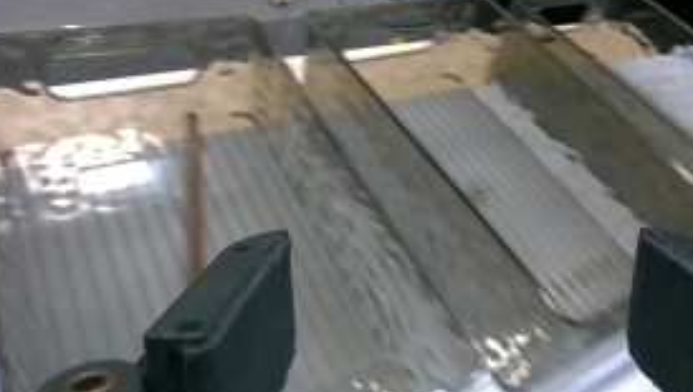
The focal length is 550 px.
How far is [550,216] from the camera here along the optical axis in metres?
0.373

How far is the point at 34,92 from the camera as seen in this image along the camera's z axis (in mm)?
333

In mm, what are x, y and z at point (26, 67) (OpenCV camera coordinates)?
(-169, -68, 321)

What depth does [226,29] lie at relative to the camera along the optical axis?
0.346m

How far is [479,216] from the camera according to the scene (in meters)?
0.260

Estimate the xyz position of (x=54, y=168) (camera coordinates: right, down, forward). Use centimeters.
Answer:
(-16.6, -1.5, 34.1)

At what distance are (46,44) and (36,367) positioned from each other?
0.168m

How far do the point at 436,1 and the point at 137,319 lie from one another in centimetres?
29.2

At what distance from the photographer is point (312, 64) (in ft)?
1.217

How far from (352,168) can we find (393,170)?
5.1 centimetres

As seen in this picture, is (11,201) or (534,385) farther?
(11,201)

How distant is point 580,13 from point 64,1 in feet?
4.987

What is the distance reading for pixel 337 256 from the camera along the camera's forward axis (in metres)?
0.314

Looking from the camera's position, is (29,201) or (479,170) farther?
(479,170)

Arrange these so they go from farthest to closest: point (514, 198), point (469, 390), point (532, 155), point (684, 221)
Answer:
point (532, 155) > point (514, 198) > point (684, 221) > point (469, 390)

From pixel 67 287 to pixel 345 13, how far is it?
23.5 centimetres

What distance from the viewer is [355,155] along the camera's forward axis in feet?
1.167

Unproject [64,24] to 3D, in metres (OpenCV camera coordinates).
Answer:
(-0.720, -0.442, 1.550)

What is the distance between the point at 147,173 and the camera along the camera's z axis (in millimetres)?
348

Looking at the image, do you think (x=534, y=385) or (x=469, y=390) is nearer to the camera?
(x=469, y=390)

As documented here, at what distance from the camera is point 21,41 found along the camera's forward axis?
310 millimetres

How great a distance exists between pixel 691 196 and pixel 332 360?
0.760ft

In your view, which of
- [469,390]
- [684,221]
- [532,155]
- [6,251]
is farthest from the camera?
[532,155]
